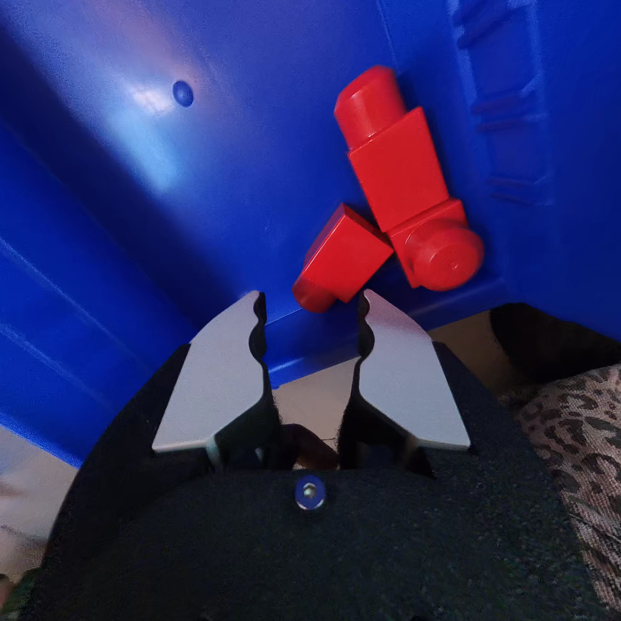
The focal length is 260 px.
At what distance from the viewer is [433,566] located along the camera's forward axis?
4.1cm

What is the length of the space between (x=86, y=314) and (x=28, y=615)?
5.09 inches

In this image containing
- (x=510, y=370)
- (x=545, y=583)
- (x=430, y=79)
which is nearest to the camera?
(x=545, y=583)

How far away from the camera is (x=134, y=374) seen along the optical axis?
0.14m

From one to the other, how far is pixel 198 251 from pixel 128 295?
0.05 m

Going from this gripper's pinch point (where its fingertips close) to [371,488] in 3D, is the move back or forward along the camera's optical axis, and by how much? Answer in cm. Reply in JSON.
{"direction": "back", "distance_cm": 9.4}

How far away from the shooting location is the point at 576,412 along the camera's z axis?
14.9 centimetres

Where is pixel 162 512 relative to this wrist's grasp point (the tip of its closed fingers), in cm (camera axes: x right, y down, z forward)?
(-2.7, 4.5, -9.7)

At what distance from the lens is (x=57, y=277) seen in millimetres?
131

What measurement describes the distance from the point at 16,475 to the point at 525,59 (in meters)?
0.60

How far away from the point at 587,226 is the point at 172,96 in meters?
0.17

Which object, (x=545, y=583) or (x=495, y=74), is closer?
(x=545, y=583)

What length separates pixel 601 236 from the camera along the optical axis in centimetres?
6.4

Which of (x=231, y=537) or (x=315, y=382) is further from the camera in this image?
(x=315, y=382)

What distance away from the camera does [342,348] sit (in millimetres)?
139

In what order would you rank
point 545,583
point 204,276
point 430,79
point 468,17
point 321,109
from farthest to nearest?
point 204,276, point 321,109, point 430,79, point 468,17, point 545,583

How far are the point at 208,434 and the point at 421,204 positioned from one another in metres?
0.12

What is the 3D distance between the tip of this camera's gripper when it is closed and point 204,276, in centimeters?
8.1

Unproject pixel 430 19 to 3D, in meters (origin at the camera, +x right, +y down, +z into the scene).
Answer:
(0.038, -0.093, 0.083)

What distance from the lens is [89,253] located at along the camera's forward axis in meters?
0.15

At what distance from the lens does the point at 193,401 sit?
0.07m

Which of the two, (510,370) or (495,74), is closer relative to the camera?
(495,74)

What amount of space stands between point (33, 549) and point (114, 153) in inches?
31.56

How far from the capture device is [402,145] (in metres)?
0.10

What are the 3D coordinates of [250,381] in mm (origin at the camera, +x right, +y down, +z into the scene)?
(-18, 21, 78)

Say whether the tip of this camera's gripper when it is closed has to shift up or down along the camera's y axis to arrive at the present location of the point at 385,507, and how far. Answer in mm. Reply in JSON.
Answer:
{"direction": "down", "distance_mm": 45}

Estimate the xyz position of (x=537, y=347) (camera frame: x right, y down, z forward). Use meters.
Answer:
(0.152, 0.025, 0.174)
